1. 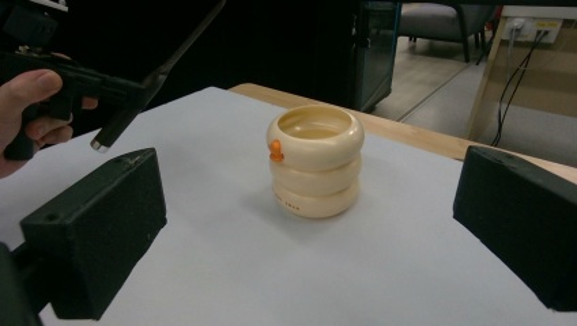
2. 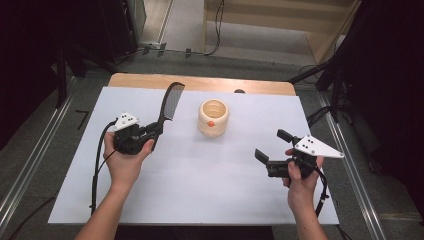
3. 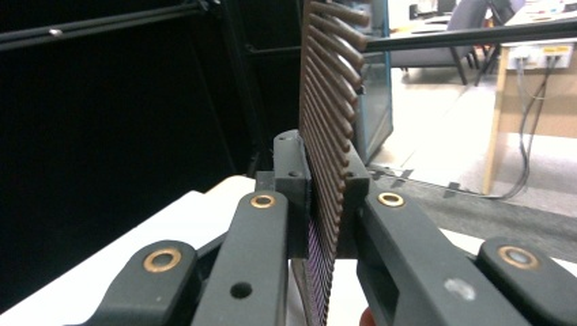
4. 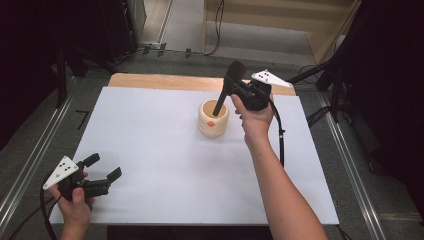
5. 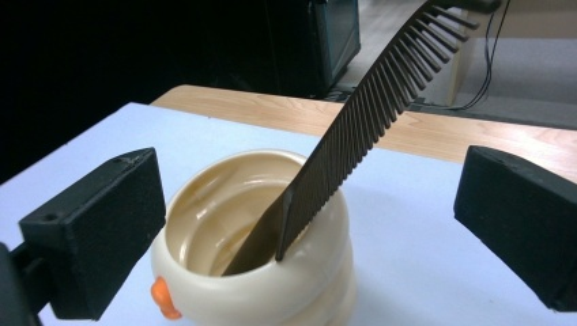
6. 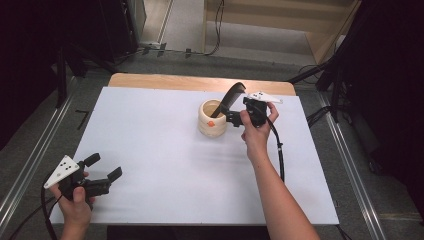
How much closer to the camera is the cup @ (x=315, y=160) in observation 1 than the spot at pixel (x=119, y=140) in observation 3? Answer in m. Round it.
0.80 m
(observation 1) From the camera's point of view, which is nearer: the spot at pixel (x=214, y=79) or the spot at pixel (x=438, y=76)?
the spot at pixel (x=214, y=79)
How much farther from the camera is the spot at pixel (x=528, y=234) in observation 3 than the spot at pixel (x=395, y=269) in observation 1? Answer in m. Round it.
0.94 m
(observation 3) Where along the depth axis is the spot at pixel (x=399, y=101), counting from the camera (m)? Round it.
2.82 m
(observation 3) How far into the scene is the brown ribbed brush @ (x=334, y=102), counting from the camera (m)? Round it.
0.07 m
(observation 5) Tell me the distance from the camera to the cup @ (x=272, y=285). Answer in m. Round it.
0.12 m
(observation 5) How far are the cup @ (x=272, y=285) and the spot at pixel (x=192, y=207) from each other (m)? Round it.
0.08 m
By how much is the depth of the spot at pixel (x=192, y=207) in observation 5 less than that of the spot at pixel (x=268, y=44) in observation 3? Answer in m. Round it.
1.13 m
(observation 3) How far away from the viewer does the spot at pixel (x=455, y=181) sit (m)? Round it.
1.59 m
